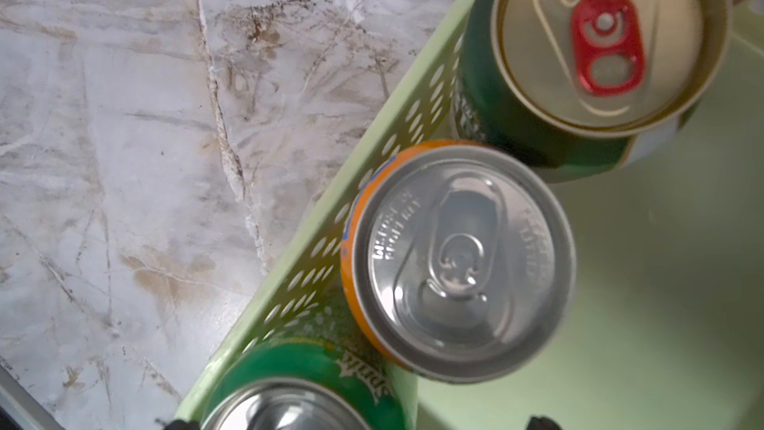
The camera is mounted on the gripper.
[request] The basket at (746,369) stays where it is. Does the orange can at (458,243) need to be moved left or right to reach it?
[a] left [b] right
[reply] [b]
[request] To put the dark green can at (308,427) where the orange can at (458,243) is, should it go right or left in the photo?
[a] left [b] right
[reply] [b]
[request] Measured from the orange can at (458,243), is the basket at (746,369) up or down in the camera frame?
[a] up [b] down
[reply] [b]
[request] Is the orange can at (458,243) wider than 10 centimetres across?
[a] No [b] Yes
[reply] [a]
[request] The basket at (746,369) is staying where it is; to get the orange can at (458,243) there, must it go farther from the camera or closer to it?
[a] farther [b] closer
[reply] [a]
[request] The dark green can at (308,427) stays put while the basket at (746,369) is moved to it. Is that move closer to the camera or farther from the camera?
[a] farther [b] closer
[reply] [b]
[request] On the screen, to get to the dark green can at (308,427), which vertical direction does the orange can at (458,243) need to take?
[a] down [b] up
[reply] [a]
